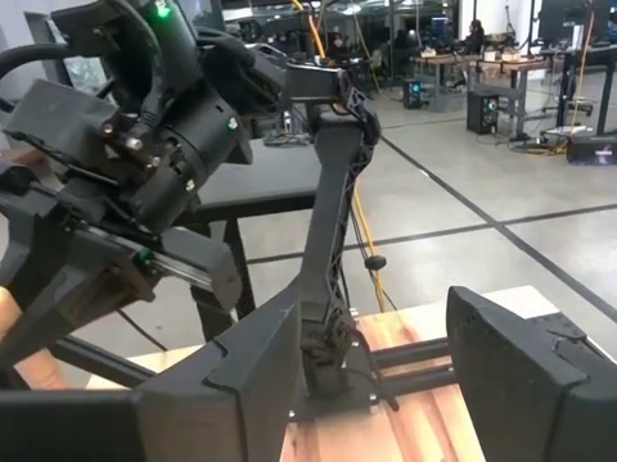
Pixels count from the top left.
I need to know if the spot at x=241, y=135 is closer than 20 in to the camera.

Yes.

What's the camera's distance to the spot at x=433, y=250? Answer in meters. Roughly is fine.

About 2.67 m.

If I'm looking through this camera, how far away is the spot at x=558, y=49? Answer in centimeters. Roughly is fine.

About 404 cm.

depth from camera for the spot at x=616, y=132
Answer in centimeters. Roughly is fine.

About 410 cm.

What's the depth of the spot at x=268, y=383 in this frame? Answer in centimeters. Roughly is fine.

About 7 cm.

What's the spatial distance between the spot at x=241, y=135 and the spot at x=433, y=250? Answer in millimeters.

About 2507 mm.

